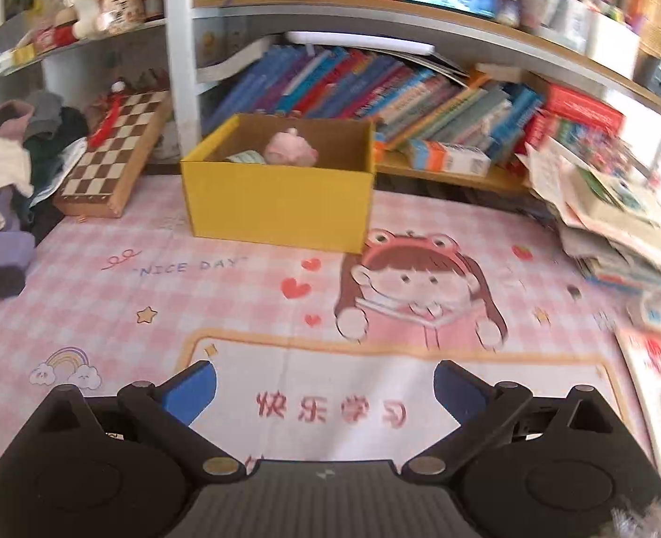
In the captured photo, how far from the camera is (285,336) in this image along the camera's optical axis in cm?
35.8

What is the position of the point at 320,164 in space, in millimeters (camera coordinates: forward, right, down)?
(607, -17, -186)

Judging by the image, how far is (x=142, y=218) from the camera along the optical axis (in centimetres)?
50.8

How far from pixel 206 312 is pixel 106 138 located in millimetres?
433

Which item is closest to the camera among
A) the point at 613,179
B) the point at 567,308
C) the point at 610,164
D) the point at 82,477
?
the point at 82,477

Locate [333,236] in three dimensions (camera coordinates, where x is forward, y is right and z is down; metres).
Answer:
(0.450, 0.004, -0.042)

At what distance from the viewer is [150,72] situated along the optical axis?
717 mm

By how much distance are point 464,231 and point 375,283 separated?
20.5 cm

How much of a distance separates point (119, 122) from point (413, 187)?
0.581 meters

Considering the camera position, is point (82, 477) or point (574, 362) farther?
point (574, 362)

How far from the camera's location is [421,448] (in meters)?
0.272

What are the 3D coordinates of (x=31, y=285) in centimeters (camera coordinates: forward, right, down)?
(37.7, -43.9, 2.0)

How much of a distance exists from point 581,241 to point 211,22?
0.815 m

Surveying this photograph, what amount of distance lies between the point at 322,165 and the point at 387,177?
13.0 cm

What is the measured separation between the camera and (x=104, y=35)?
43.3 cm

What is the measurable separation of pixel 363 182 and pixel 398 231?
143mm

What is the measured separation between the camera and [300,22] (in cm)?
64.9

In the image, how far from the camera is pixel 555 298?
1.403ft

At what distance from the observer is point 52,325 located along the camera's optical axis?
0.332 meters

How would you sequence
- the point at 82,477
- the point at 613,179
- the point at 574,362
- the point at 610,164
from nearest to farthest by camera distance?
the point at 82,477, the point at 574,362, the point at 613,179, the point at 610,164

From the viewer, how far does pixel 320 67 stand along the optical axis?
558 millimetres

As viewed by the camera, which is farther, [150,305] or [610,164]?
[610,164]
